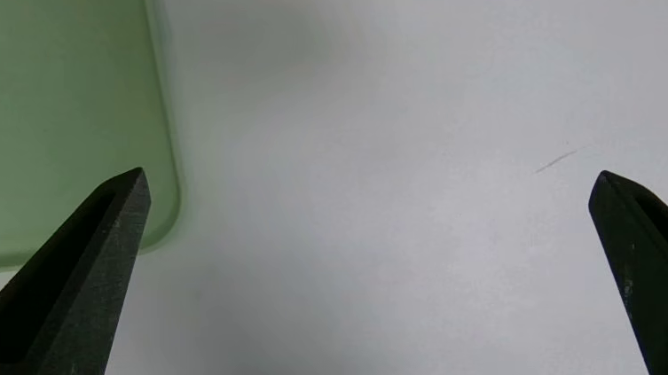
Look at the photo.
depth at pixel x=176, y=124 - 31.0 cm
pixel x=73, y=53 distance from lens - 30.2 cm
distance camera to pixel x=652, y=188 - 31.6 cm
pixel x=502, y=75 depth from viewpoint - 30.6 cm
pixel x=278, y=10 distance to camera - 30.1 cm
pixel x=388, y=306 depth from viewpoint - 32.8 cm
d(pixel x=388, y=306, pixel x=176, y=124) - 15.5 cm
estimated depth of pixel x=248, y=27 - 30.2 cm
